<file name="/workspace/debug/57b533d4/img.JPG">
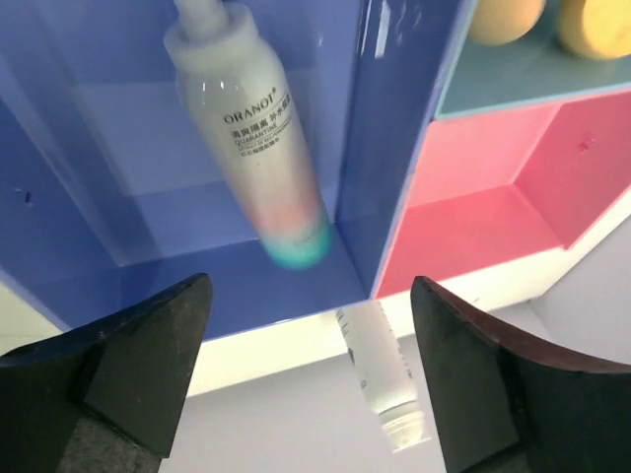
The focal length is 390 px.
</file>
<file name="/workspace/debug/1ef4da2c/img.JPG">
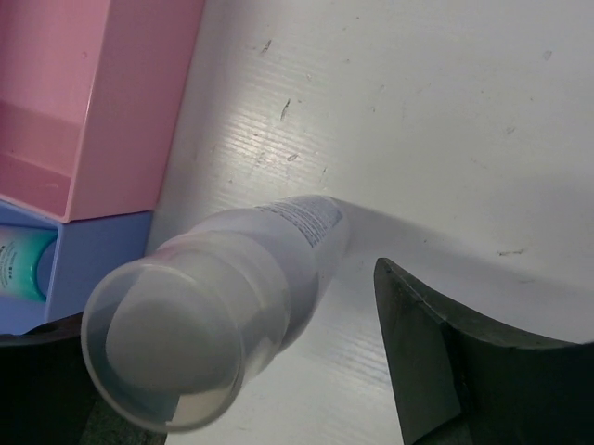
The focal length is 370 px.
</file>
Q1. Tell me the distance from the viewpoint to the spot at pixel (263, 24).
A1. 20.9 centimeters

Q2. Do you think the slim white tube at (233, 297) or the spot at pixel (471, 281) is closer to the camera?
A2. The slim white tube at (233, 297)

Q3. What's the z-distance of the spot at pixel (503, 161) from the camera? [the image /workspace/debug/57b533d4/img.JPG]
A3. 30.3 centimeters

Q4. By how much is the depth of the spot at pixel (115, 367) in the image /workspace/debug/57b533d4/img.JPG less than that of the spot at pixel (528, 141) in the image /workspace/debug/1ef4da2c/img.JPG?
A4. 10.3 centimeters

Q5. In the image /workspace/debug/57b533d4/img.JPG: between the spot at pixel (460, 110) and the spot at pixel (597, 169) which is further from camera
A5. The spot at pixel (597, 169)

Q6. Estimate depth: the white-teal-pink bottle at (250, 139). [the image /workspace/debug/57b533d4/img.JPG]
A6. 15.6 centimeters

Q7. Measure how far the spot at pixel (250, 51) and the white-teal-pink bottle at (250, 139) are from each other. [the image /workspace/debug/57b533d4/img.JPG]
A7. 3.3 centimeters

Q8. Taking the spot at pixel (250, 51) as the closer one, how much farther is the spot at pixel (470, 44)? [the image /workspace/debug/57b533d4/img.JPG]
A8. 3.4 centimeters

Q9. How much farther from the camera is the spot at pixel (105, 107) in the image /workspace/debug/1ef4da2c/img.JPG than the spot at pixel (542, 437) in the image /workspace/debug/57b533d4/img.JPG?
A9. 10.4 centimeters

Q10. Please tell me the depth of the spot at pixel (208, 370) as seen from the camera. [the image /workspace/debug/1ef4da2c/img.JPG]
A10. 6.8 centimeters

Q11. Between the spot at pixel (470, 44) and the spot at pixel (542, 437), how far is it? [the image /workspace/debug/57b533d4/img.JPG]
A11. 16.5 centimeters

